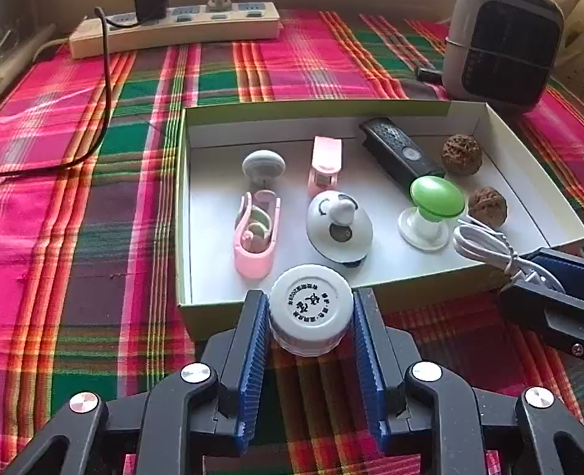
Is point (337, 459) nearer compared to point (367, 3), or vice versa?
point (337, 459)

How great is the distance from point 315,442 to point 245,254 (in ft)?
0.308

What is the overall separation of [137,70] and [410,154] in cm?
28.2

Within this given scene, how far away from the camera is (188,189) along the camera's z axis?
22.4cm

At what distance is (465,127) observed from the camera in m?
0.284

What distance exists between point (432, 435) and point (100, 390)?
15.0 cm

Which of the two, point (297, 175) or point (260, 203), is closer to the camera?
point (260, 203)

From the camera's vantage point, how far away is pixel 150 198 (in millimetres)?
226

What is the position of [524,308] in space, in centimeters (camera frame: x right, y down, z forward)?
(8.5, 2.8, 11.8)

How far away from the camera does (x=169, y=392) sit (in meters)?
0.075

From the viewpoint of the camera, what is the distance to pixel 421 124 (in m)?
0.273

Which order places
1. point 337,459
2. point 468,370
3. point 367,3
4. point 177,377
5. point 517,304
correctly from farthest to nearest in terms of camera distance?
point 367,3 > point 468,370 > point 337,459 > point 517,304 > point 177,377

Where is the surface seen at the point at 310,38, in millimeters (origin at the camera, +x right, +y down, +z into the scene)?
(20, -235, 403)

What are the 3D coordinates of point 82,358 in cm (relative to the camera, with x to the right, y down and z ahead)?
(-10.3, 6.1, 15.9)

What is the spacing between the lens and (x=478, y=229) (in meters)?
0.135

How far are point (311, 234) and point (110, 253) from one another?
0.115m

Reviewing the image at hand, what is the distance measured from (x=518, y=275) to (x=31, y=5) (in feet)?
2.188

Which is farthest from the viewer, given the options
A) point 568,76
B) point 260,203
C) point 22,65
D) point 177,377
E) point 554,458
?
point 568,76

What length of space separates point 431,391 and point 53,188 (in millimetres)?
258

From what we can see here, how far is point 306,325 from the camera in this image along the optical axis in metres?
0.111

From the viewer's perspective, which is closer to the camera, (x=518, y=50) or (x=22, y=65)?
(x=518, y=50)

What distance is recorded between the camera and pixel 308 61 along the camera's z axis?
13.98 inches

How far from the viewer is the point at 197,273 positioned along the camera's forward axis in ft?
0.631
